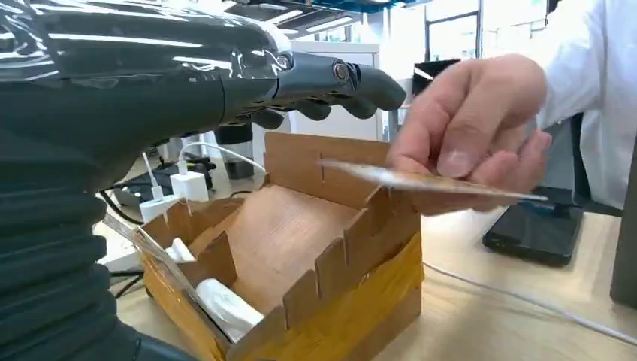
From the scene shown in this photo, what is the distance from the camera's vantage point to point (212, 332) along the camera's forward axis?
0.165m

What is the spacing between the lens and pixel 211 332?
16.5 centimetres

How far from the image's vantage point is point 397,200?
21.7 cm

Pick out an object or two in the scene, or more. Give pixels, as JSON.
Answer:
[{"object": "card", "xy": [421, 180]}, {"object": "box wall", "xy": [352, 256]}]

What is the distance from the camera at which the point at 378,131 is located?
583 millimetres

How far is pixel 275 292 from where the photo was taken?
232 millimetres

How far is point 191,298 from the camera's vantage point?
0.189 m
